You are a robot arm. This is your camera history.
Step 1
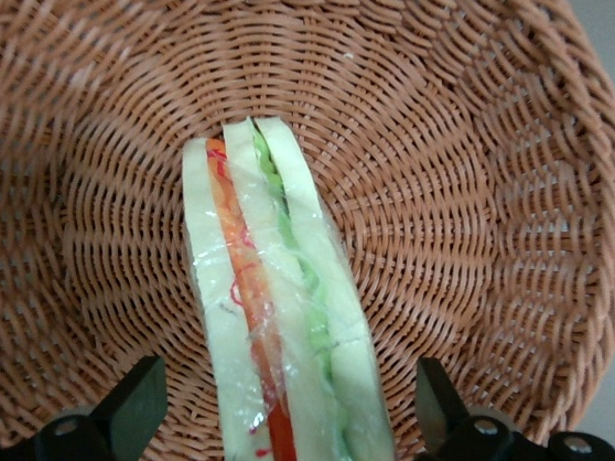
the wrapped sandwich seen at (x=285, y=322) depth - 5.1 inches
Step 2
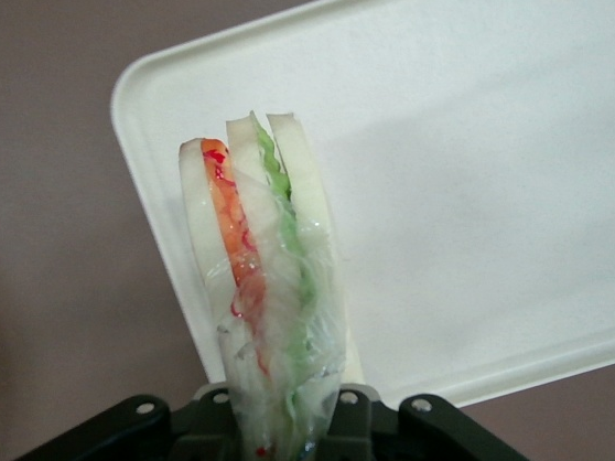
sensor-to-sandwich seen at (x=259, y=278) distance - 5.3 inches
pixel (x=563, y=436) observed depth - 11.4 inches
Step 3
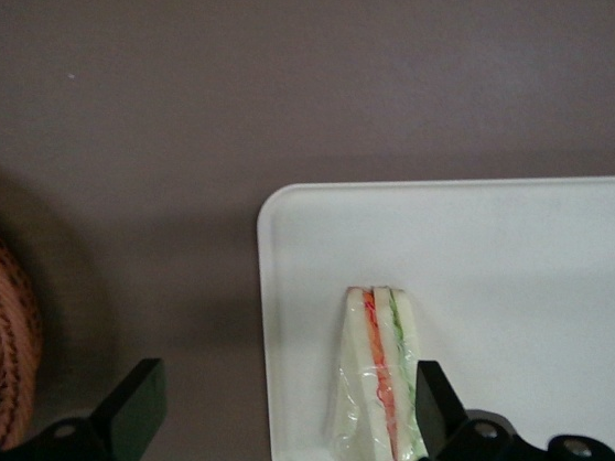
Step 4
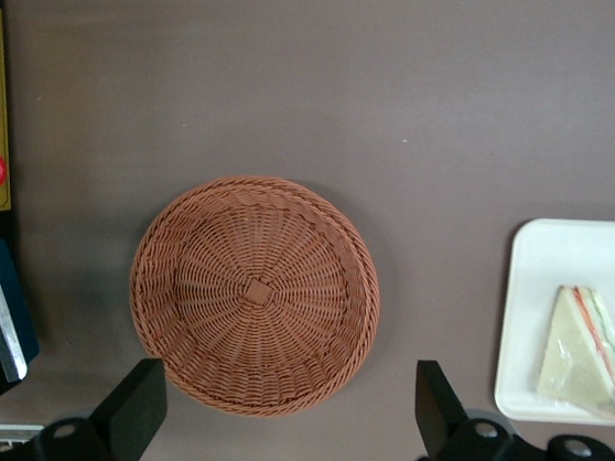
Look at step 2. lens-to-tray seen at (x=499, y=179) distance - 10.3 inches
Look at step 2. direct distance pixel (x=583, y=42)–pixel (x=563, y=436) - 10.2 inches
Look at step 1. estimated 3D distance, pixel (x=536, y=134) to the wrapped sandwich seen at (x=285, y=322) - 5.3 inches
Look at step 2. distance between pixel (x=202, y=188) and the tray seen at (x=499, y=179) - 7.4 inches
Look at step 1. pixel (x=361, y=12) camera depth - 7.6 inches
